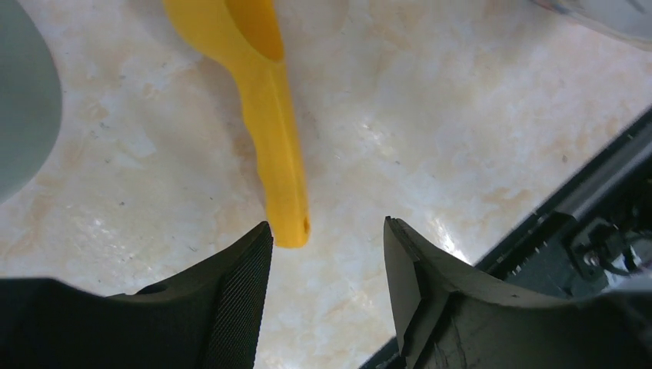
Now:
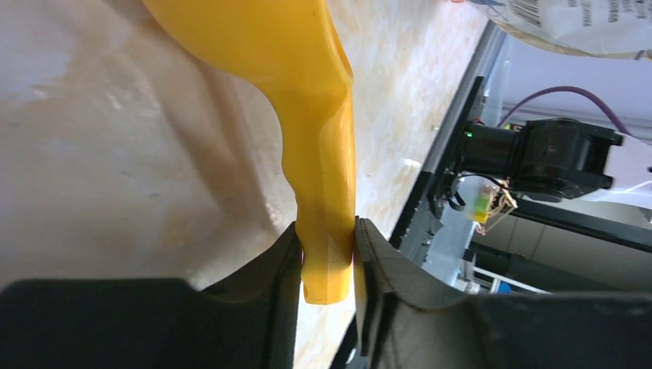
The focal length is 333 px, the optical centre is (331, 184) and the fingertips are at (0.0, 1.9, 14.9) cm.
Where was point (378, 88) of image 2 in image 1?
[444, 100]
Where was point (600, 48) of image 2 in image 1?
out of view
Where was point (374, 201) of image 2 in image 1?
[446, 206]
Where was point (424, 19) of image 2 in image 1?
[526, 41]
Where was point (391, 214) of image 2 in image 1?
[481, 233]
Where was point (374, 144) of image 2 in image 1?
[442, 148]
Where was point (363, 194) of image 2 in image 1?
[427, 193]
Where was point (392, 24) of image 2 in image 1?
[464, 45]
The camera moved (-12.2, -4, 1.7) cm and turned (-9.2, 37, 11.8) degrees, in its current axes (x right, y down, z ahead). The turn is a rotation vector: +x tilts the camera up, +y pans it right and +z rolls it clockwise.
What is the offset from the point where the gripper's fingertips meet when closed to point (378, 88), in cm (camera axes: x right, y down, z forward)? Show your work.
Same point in image 1: (444, 100)
Lens distortion: small
With the camera's turn undone = (444, 100) rotated by (9.2, -37, -11.8) degrees = (194, 38)
Parallax in x = 194 - 378 = -184 px
Pixels from centre = 194 - 331 = -137 px
Depth = (focal length · move right - pixels from centre · move ahead) / parallax = (333 · (-12.2) - (-137) · 1.7) / (-184) = (-4062.6 - (-232.9)) / (-184) = -3829.7 / (-184) = 20.8 cm
Right of the camera = (x - centre x) · depth / focal length = (378 - 331) · 20.8 / 333 = 2.9 cm
Down from the camera = (y - centre y) · depth / focal length = (88 - 184) · 20.8 / 333 = -6.0 cm
From the fingertips = (right, down, depth) - fingertips = (2.9, -6.0, 20.8) - (0.0, 1.9, 14.9) = (2.9, -7.9, 5.9) cm
Would the fingertips close on that exact spot? no
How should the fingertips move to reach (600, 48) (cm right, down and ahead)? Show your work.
Same point in image 1: out of view, so can't triangulate
Estimated depth ≈ 16.6 cm
Right of the camera ≈ 13.6 cm
Down from the camera ≈ -6.9 cm
From the fingertips = (right, down, depth) - fingertips = (13.6, -6.9, 16.6) - (0.0, 1.9, 14.9) = (13.6, -8.8, 1.7) cm
Would the fingertips close on that exact spot? no
